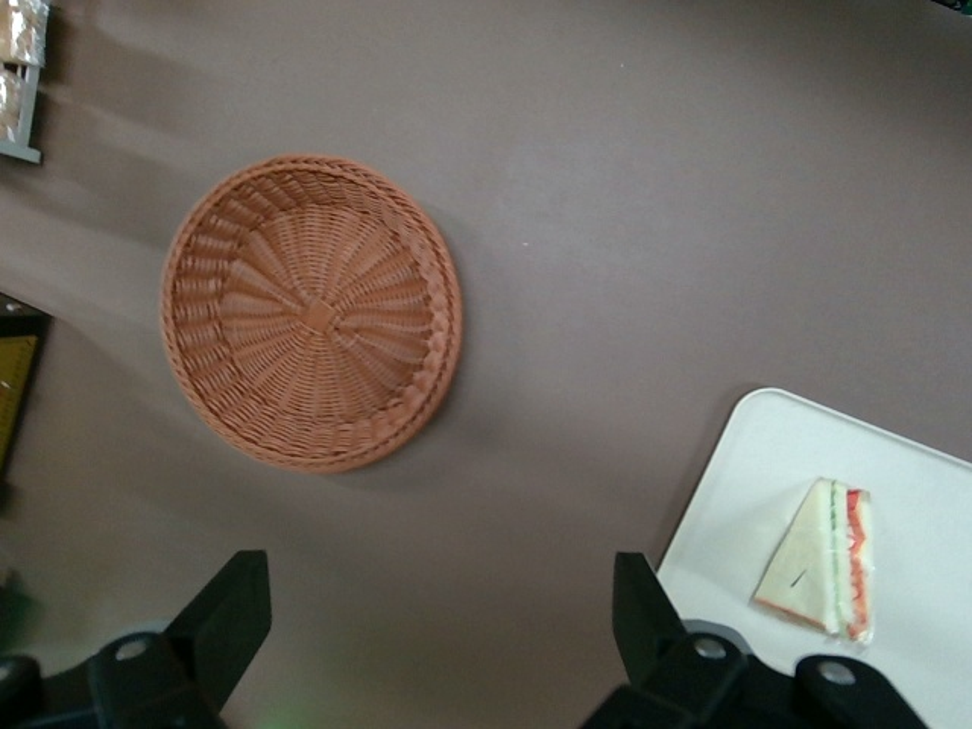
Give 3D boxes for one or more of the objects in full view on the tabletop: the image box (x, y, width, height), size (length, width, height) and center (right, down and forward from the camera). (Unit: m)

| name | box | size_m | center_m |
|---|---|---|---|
| round wicker basket | [161, 156, 301, 316] | [0.282, 0.282, 0.057] | [-0.162, -0.045, 0.571] |

